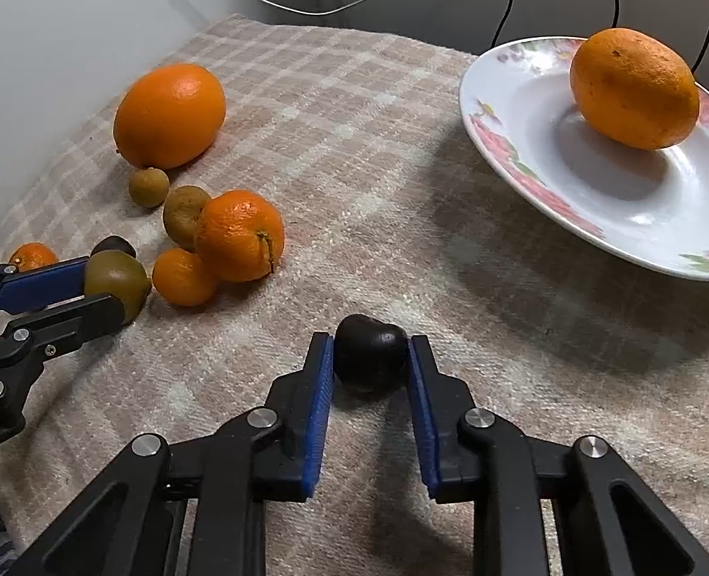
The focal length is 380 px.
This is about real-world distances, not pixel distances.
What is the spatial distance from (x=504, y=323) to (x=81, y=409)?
0.600 feet

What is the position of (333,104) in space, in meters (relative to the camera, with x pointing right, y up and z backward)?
(-0.014, 0.114, -0.217)

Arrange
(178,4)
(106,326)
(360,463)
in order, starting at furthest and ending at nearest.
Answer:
(178,4) → (106,326) → (360,463)

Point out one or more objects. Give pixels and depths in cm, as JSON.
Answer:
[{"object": "flowered white plate", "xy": [641, 225], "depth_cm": 12.8}]

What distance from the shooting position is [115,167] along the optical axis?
9.05 inches

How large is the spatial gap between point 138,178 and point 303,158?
9.8 cm

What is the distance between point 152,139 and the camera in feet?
0.596

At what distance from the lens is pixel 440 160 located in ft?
0.574

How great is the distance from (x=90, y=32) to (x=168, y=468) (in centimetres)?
41.8

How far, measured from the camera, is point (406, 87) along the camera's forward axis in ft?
0.700

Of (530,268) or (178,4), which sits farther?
(178,4)

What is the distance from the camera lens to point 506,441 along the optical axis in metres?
0.072

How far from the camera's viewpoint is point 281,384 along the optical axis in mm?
100

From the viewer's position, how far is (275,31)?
30.7 centimetres

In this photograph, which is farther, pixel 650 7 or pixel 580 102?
pixel 650 7

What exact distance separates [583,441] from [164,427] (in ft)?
0.447

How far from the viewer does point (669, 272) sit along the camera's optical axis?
8.8 centimetres

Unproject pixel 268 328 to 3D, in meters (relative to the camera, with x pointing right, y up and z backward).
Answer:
(-0.033, -0.016, -0.144)
